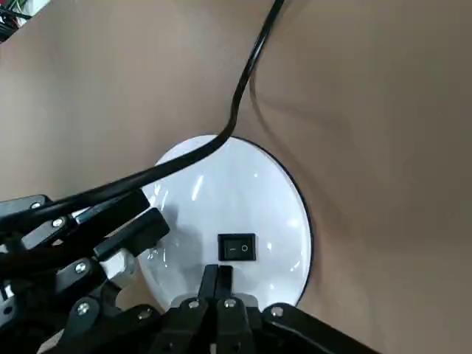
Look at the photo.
<question>The small black switch located at (x=234, y=246) width?</question>
<answer>1.6 centimetres</answer>
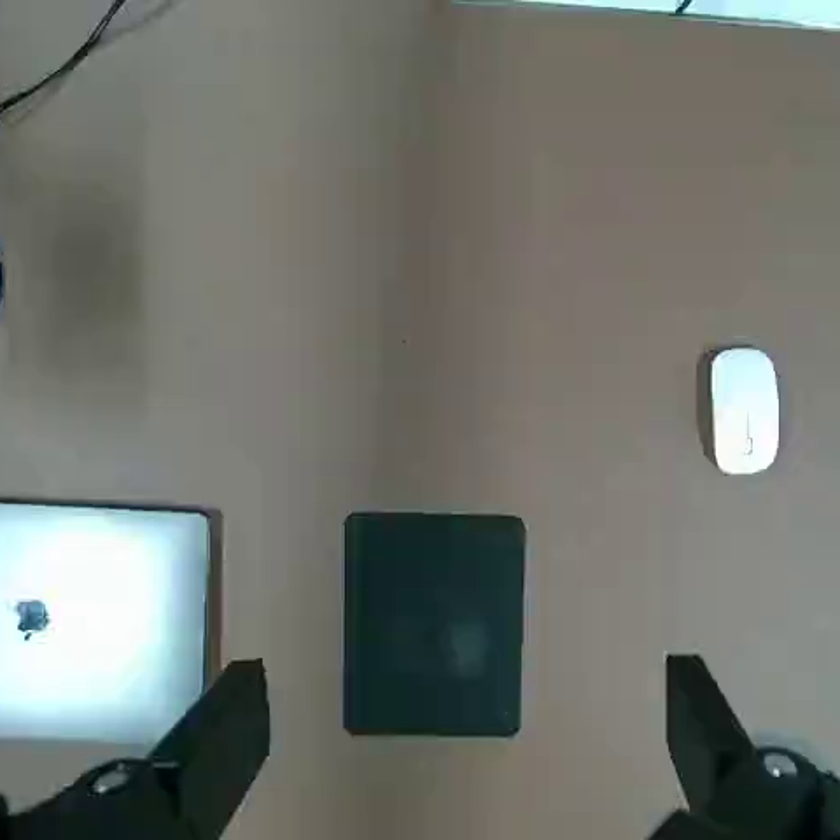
<question>The white mouse located at (x=742, y=371) width?</question>
<answer>6.0 centimetres</answer>
